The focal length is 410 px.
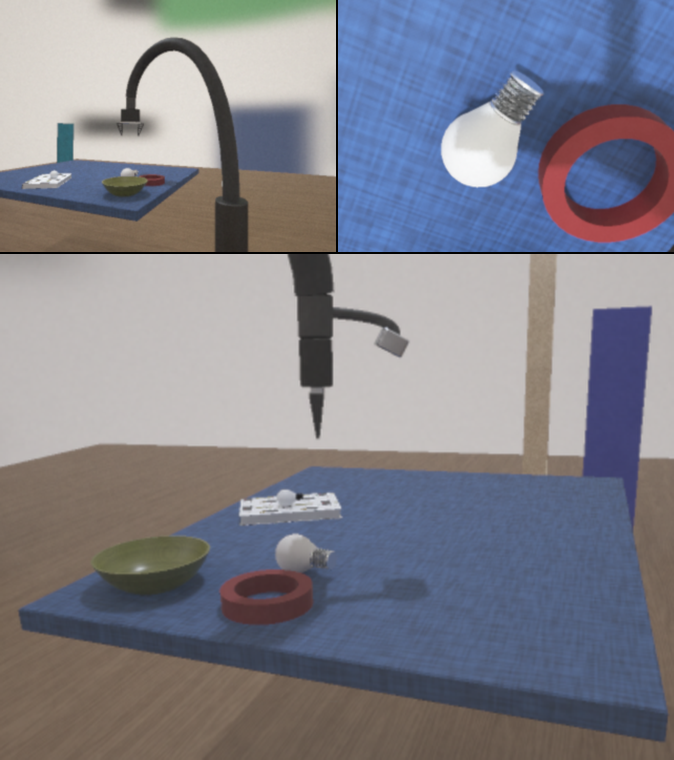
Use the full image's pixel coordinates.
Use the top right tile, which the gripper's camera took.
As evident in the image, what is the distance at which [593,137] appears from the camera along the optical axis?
0.290 metres

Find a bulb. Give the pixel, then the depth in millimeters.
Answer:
(490,134), 260 millimeters

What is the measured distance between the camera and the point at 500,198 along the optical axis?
13.10 inches

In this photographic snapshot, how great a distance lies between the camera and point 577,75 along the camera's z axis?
296 mm

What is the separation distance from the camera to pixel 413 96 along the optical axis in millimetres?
293

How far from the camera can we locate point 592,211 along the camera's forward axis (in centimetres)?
33.8

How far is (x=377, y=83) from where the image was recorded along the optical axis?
28.7 cm

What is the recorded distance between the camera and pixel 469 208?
335 mm
